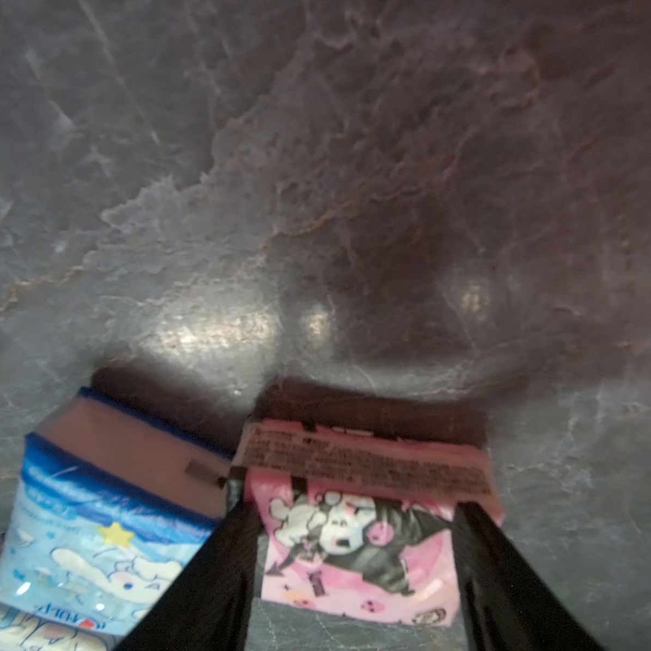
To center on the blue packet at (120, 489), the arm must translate left.
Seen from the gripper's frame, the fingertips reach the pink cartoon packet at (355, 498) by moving 0.1 cm right, 0.8 cm up and 0.1 cm forward.
